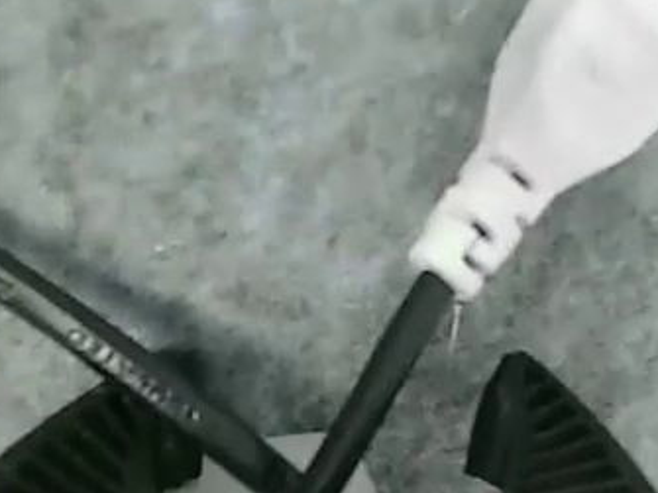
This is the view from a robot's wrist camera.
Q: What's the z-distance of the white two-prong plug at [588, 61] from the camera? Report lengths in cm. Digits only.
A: 10.4
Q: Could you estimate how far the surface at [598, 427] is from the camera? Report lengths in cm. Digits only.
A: 11.0
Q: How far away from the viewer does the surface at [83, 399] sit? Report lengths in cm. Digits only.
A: 11.1
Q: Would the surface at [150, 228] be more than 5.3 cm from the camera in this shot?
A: yes
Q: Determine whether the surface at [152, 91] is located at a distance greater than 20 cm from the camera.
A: no
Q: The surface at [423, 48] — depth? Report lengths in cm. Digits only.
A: 10.9
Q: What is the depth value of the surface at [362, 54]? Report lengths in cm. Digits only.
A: 10.7
